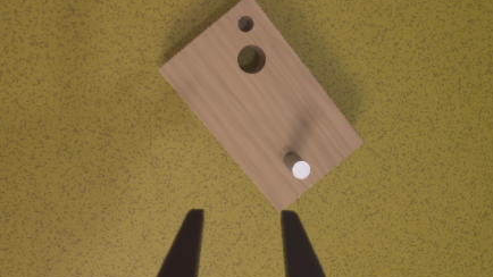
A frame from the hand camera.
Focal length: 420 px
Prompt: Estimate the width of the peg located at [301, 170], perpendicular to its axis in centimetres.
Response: 1.1 cm

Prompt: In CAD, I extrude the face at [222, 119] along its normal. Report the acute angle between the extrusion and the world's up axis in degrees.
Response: 0°

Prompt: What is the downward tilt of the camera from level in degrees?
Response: 77°

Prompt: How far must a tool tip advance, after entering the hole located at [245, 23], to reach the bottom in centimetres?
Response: 1.5 cm

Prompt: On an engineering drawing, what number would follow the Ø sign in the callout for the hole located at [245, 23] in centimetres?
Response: 1.0 cm

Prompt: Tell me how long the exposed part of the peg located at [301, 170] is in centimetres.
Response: 2.5 cm

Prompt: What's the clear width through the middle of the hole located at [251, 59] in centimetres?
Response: 1.8 cm

